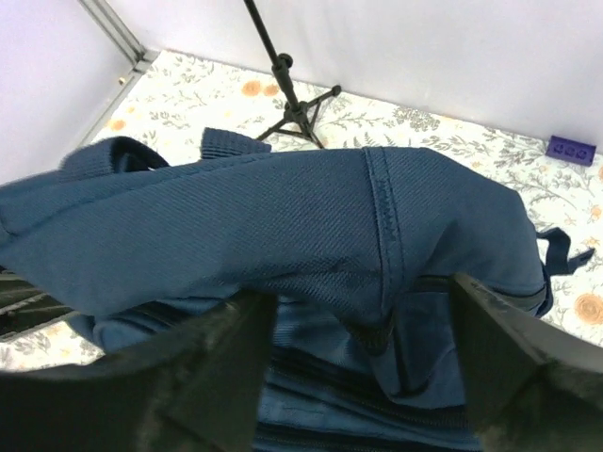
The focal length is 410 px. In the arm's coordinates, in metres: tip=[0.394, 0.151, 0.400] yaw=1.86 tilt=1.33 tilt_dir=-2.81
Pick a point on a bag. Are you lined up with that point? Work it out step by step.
Bag: pixel (341, 230)
Spot straight below the gripper: (361, 280)
Gap right in the picture: about 0.001 m
Gap up in the picture: about 0.001 m
Picture right, in the arm's axes = (cos(yaw), sin(yaw)) = (cos(1.86), sin(1.86)) = (-0.285, 0.958)
Picture up, in the arm's axes = (-sin(yaw), cos(yaw)) = (-0.958, -0.285)
Move = gap right * picture right + gap up * picture up = 0.001 * (-0.285, 0.958) + 0.001 * (-0.958, -0.285) = (-0.001, 0.001) m
New position = tip + move = (0.394, 0.151) + (-0.001, 0.001) = (0.393, 0.152) m
Length of the move = sqrt((-0.001)^2 + 0.001^2) = 0.001 m
Lined up (within 0.02 m)? 0.001 < 0.02, so yes
